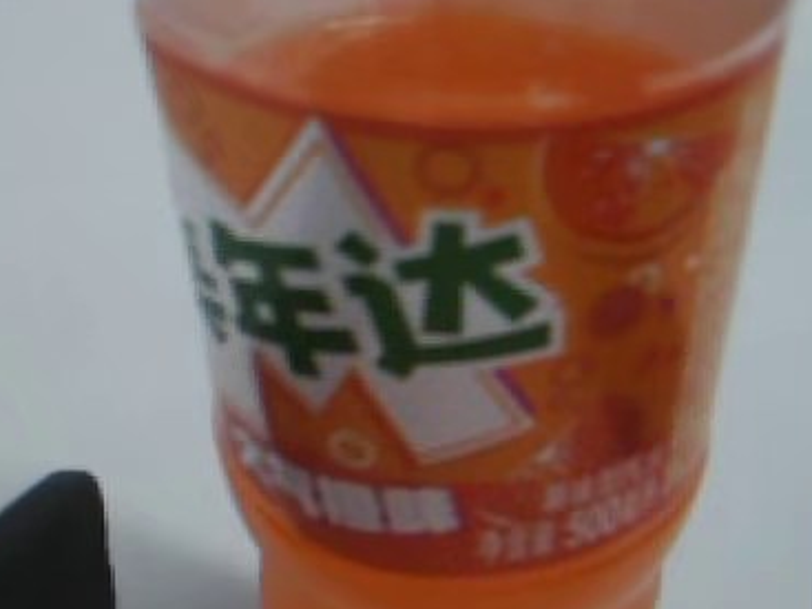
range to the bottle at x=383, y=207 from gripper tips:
5 centimeters
